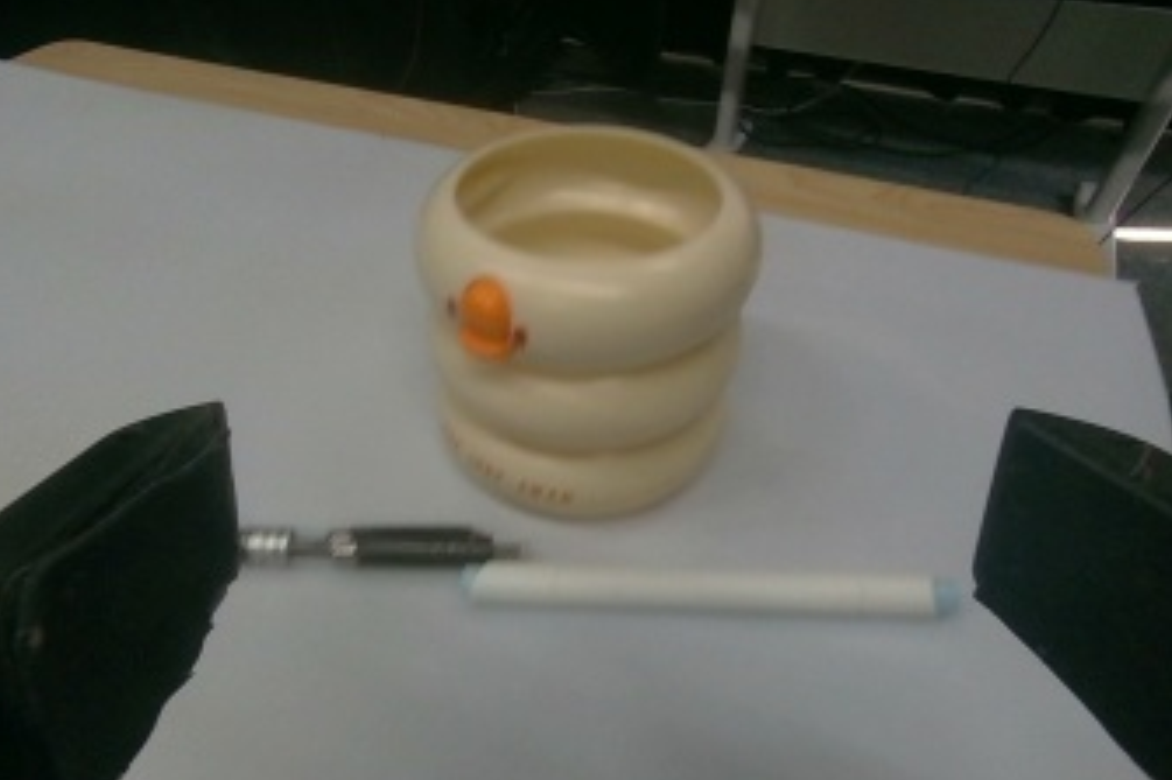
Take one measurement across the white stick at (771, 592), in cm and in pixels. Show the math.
Physical span: about 14.7 cm
Opposite edges: (463, 581), (956, 599)
Span in the image = sqrt((956 - 463)^2 + (599 - 581)^2) = 493 px
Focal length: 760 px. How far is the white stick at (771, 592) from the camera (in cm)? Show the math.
Distance = focal length * physical span / span in the image = 760 * 14.7 / 493 = 22.7 cm
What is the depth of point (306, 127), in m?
0.48
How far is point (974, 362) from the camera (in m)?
0.31
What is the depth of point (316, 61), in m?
1.56
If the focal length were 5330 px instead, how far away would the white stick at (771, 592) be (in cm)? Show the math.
Distance = focal length * physical span / span in the image = 5330 * 14.7 / 493 = 158.9 cm
